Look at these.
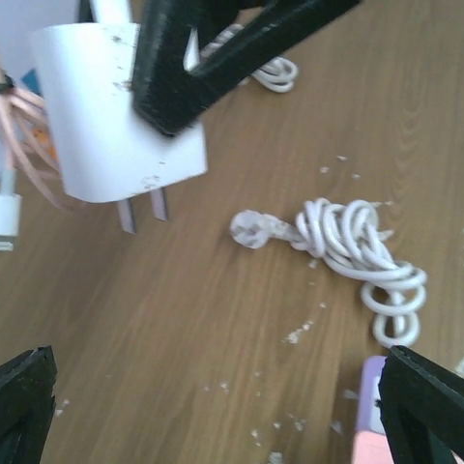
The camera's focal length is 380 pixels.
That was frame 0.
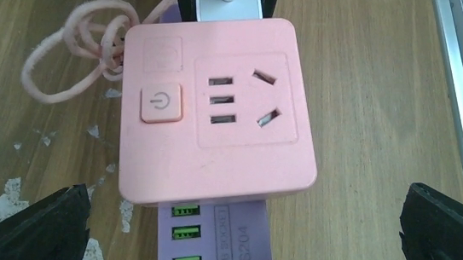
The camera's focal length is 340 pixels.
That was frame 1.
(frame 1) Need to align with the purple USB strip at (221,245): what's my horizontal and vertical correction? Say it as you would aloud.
Left by one centimetre; down by four centimetres

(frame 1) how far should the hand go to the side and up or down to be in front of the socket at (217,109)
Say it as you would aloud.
Left by one centimetre; up by two centimetres

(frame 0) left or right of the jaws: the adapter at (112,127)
Left

